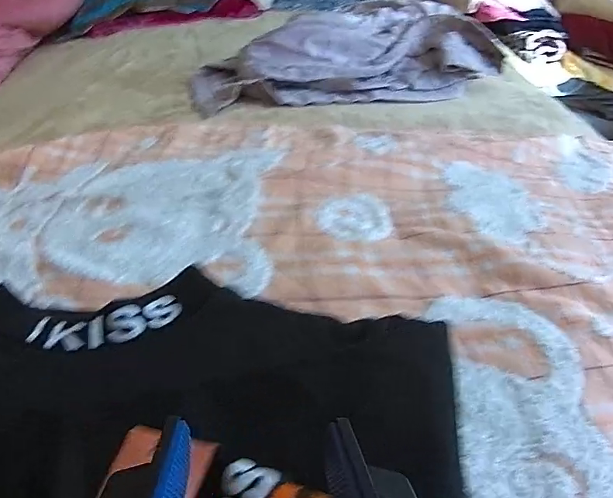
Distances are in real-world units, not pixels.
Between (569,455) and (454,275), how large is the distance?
0.494 ft

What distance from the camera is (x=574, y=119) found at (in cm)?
65.9

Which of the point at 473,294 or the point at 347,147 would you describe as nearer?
the point at 473,294

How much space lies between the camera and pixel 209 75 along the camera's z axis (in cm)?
72.1

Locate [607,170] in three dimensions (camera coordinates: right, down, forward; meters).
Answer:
(0.370, -0.107, 0.492)

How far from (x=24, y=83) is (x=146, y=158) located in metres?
0.72

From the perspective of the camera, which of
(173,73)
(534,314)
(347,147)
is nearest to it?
(534,314)

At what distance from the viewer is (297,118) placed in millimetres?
578

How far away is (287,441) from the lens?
0.643ft

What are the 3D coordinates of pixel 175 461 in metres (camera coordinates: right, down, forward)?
(-0.029, 0.047, 0.095)

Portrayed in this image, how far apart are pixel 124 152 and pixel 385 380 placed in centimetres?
39.5

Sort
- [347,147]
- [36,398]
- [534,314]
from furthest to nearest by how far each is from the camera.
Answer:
[347,147], [534,314], [36,398]

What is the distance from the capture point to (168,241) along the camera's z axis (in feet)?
1.14

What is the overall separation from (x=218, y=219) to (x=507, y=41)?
4.346ft

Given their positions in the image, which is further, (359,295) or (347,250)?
(347,250)

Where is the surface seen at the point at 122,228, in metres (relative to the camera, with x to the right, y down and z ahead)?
(-0.147, -0.019, 0.362)

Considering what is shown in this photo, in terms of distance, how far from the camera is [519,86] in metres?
0.78

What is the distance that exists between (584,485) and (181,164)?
1.399ft

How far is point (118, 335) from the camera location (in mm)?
244

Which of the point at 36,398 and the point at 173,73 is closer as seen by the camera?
the point at 36,398

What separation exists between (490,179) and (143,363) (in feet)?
1.20

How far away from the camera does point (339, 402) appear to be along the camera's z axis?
21.2 centimetres

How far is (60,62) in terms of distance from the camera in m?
1.06
